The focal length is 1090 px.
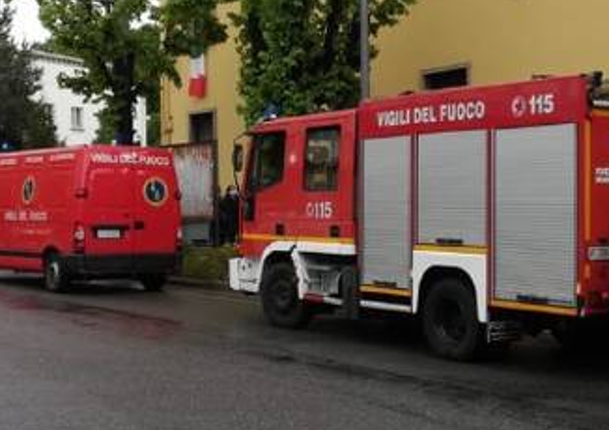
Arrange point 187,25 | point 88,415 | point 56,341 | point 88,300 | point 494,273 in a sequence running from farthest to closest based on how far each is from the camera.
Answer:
point 187,25 > point 88,300 > point 56,341 > point 494,273 > point 88,415

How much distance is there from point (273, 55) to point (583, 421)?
11741 mm

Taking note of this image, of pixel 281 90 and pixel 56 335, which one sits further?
pixel 281 90

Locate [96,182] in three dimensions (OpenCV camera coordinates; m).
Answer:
(-3.30, -0.52, 17.29)

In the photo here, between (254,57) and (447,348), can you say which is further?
(254,57)

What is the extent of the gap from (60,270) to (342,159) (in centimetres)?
760

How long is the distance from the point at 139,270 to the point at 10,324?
15.5 feet

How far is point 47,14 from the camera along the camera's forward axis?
75.0ft

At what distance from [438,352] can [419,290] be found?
0.62m

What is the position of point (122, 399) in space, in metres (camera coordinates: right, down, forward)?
(-1.34, 1.36, 8.11)

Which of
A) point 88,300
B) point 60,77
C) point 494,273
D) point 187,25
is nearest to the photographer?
point 494,273

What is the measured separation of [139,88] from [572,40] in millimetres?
10482

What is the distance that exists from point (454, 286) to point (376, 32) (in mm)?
10637

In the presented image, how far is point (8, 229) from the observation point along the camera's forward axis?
62.8 feet

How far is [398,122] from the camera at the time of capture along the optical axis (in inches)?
421

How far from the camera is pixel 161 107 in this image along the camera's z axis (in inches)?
1196

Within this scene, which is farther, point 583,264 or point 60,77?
point 60,77

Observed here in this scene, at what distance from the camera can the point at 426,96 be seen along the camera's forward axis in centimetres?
1043

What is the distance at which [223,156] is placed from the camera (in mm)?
26856

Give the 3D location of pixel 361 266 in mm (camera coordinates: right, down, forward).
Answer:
(582, 523, 11120)

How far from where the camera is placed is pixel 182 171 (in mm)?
24883

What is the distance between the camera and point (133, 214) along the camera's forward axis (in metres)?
17.6

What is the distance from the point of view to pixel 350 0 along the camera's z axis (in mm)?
18113
